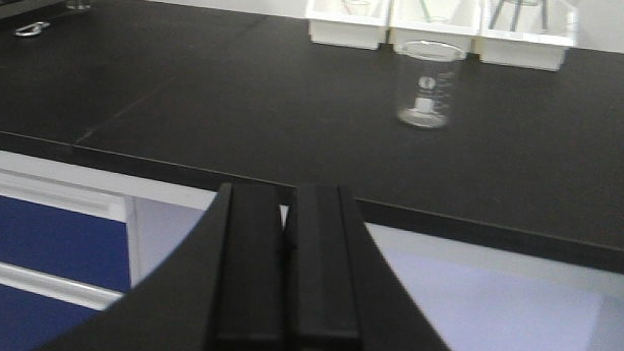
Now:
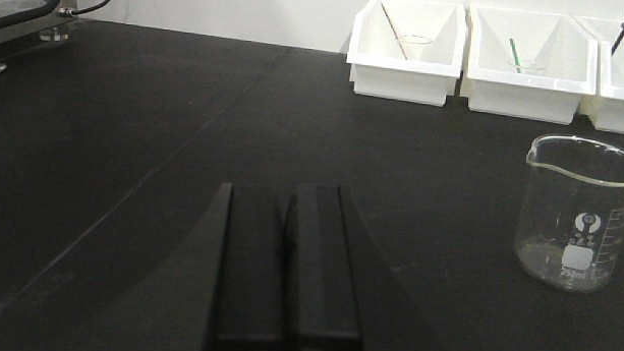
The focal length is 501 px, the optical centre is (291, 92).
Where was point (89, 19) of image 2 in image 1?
out of view
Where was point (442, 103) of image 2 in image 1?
[375, 47]
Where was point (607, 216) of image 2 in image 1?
[436, 77]
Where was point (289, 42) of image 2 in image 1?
[265, 10]
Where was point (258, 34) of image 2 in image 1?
[239, 4]
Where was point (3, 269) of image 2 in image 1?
[87, 117]
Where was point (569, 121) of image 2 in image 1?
[464, 57]
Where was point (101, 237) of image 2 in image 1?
[142, 106]
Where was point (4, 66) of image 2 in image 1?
[48, 23]
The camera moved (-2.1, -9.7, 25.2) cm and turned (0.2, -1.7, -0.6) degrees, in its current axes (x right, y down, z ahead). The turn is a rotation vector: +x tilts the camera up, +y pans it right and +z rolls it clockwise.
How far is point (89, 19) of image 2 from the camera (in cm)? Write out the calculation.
Match in image 1: out of view, so can't triangulate
Estimated depth: about 104.3 cm
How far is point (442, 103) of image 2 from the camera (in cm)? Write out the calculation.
Match in image 1: (375, 47)
Lens distortion: small
With the camera's turn undone = (375, 47) rotated by (-0.2, 1.7, 0.6) degrees = (391, 49)
Shift in y = 49 - 103 = -54 px
Pixels from centre = 49 - 92 = -43 px
Depth = (focal length * move down - pixels from centre * move ahead) / shift = (501 * (-9.7) - (-43) * 25.2) / (-54) = (-4859.7 - (-1083.6)) / (-54) = -3776.1 / (-54) = 69.9 cm
